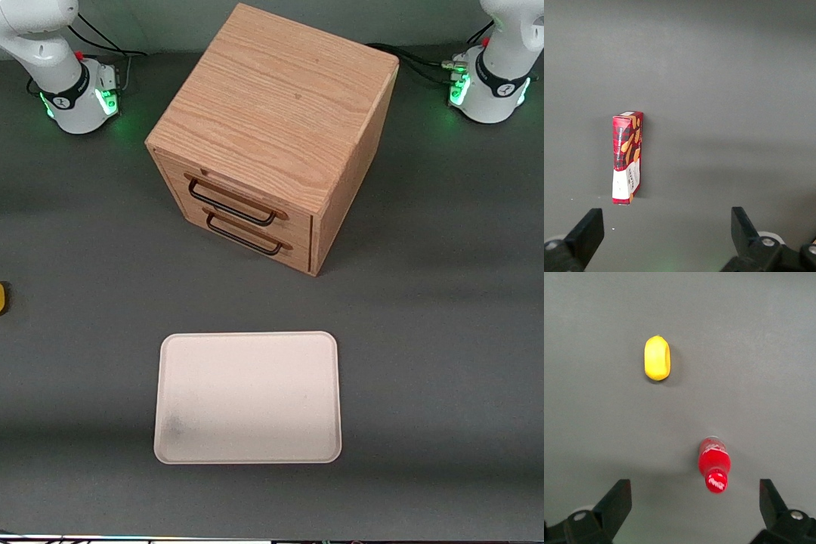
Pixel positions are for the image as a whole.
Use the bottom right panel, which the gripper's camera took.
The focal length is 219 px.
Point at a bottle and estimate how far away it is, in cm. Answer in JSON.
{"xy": [713, 467], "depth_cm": 28.5}
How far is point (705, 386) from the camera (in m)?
0.446
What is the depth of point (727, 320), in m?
0.441
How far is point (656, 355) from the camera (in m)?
0.392
